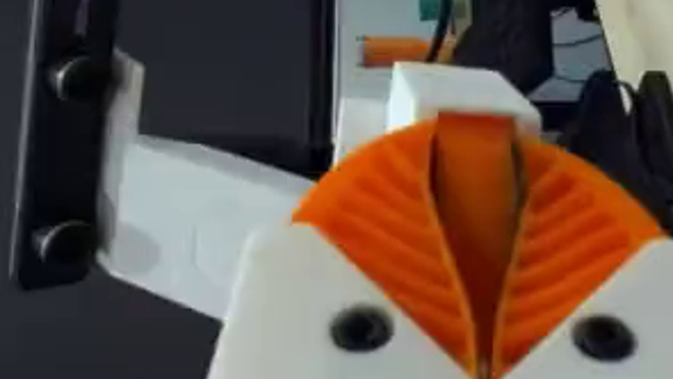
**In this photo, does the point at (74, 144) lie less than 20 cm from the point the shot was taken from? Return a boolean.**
false

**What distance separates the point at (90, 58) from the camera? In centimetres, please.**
approx. 30.6 cm

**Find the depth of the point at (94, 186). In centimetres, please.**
approx. 32.8 cm

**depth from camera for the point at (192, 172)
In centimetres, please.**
approx. 32.4 cm

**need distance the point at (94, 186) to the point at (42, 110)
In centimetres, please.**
approx. 3.5 cm

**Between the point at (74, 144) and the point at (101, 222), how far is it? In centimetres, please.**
approx. 3.2 cm

